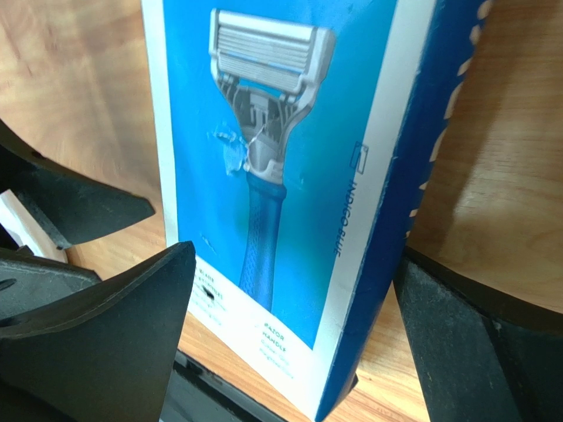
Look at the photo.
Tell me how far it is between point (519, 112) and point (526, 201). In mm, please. Just about 27 mm.
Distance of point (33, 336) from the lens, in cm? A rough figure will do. 6 cm.
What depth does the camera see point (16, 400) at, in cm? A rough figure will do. It's roughly 6 cm from the lens.
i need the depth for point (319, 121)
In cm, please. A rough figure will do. It's roughly 11 cm from the lens.
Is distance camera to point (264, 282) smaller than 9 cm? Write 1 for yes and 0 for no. 0
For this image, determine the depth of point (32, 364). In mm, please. Close to 63 mm.
